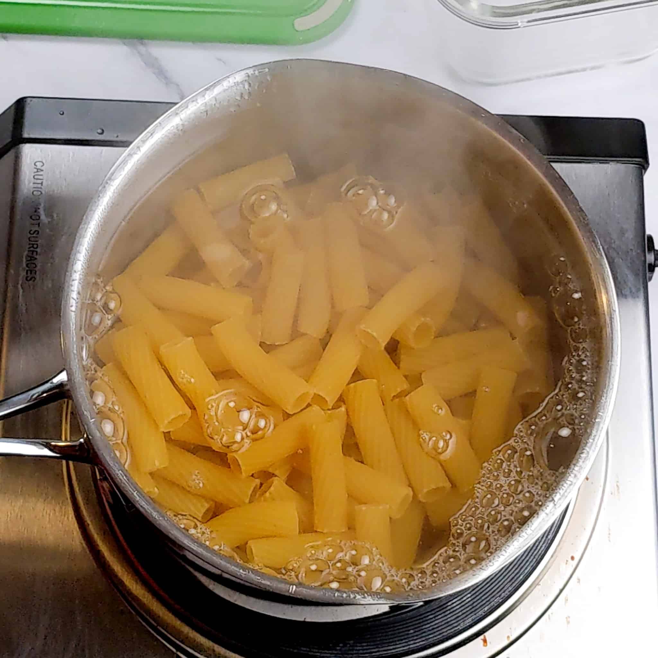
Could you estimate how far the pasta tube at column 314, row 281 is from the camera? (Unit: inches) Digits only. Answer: 17.2
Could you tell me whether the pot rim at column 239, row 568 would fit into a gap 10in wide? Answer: Yep
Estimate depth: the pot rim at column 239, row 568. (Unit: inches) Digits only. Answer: 13.9
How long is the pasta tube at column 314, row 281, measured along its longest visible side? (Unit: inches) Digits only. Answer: 1.7
